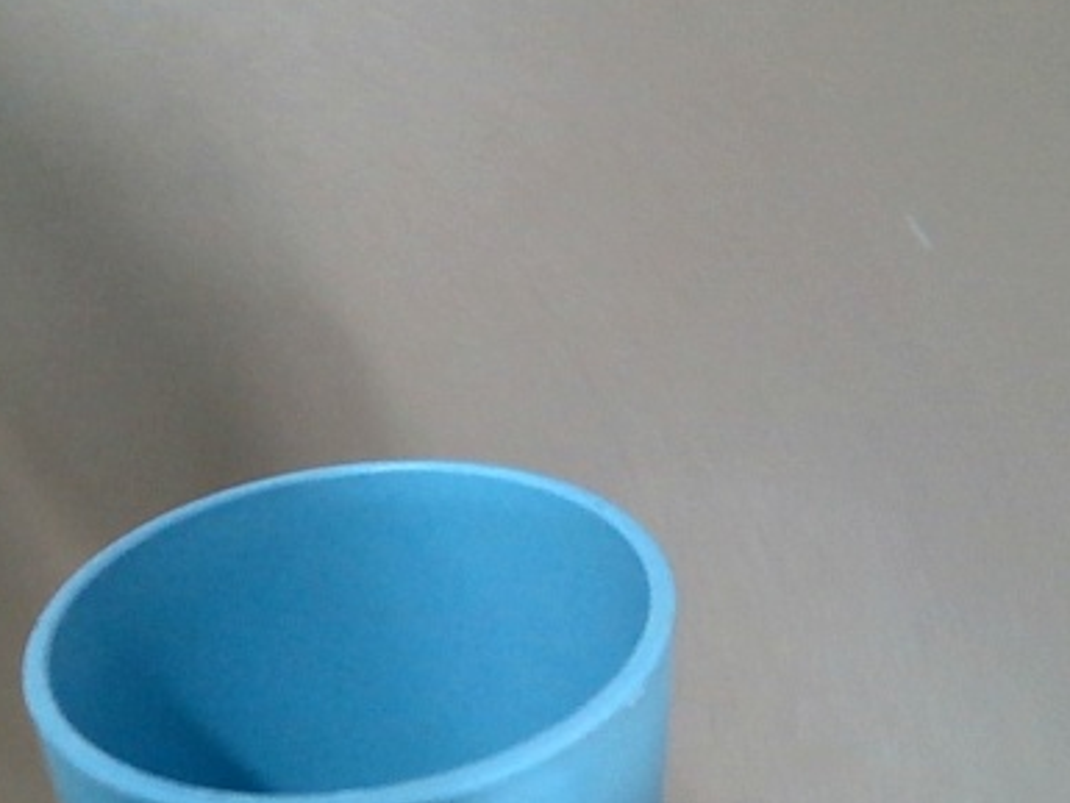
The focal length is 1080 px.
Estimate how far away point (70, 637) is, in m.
0.133
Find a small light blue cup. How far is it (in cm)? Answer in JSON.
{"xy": [351, 704], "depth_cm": 17.2}
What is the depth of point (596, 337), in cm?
32.4
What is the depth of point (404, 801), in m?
0.101
